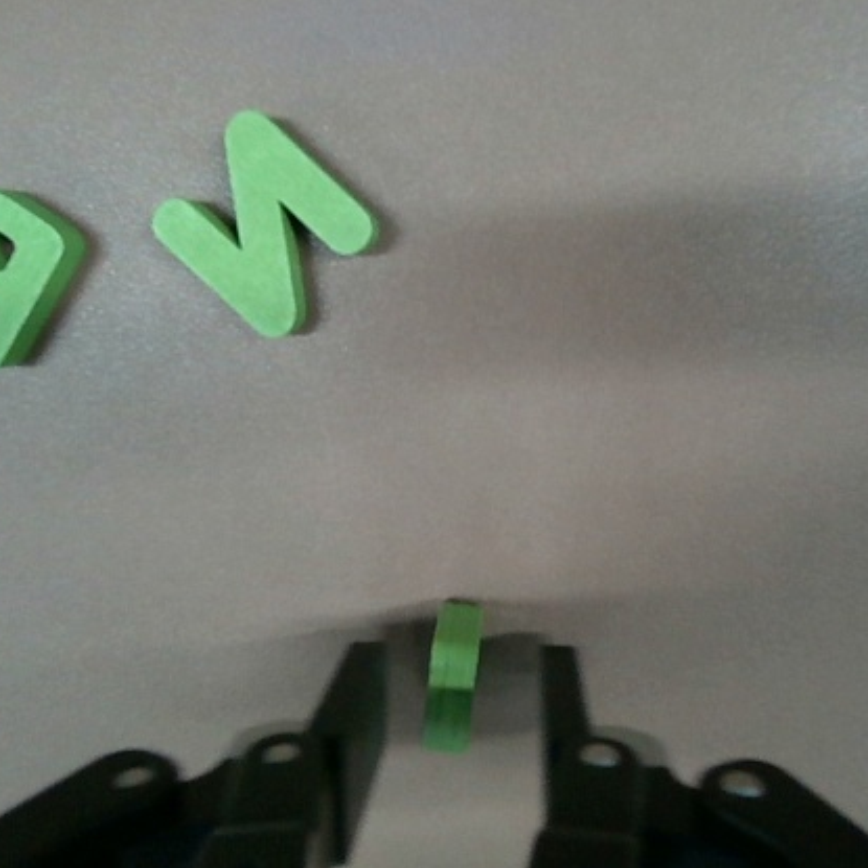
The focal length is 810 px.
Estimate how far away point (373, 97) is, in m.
0.146
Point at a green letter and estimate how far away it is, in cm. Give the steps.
Pixel: (454, 672)
Endpoints: (445, 750), (460, 600)
Span in pixels = √((460 − 445)² + (750 − 600)²) = 151 px
Physical span ≈ 2.7 cm
Distance from the camera = focal length × physical span / span in pixels = 810 × 2.7 / 151 = 14.5 cm
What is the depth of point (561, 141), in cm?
14.6
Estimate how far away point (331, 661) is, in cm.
16.5
